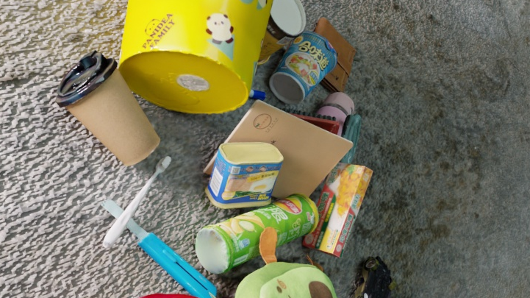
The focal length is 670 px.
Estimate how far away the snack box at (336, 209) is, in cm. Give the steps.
Edges: (353, 164), (320, 251)
Physical size across the line of sight ≈ 15.7 cm
Size in pixels = √((353 − 320)² + (251 − 164)²) = 93 px
Distance from the camera = focal length × physical size ÷ size in pixels = 670 × 15.7 ÷ 93 = 113.1 cm
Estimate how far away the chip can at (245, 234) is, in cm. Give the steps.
Edges: (197, 258), (314, 203)
Physical size across the line of sight ≈ 19.7 cm
Size in pixels = √((314 − 197)² + (258 − 203)²) = 129 px
Distance from the camera = focal length × physical size ÷ size in pixels = 670 × 19.7 ÷ 129 = 102.3 cm
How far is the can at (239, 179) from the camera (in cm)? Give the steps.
Edges: (210, 174), (278, 174)
Physical size across the line of sight ≈ 10.1 cm
Size in pixels = 278 − 210 = 68 px
Distance from the camera = focal length × physical size ÷ size in pixels = 670 × 10.1 ÷ 68 = 99.5 cm
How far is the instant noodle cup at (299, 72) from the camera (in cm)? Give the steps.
Edges: (328, 40), (274, 96)
Physical size across the line of sight ≈ 13.8 cm
Size in pixels = √((328 − 274)² + (96 − 40)²) = 78 px
Distance from the camera = focal length × physical size ÷ size in pixels = 670 × 13.8 ÷ 78 = 118.5 cm
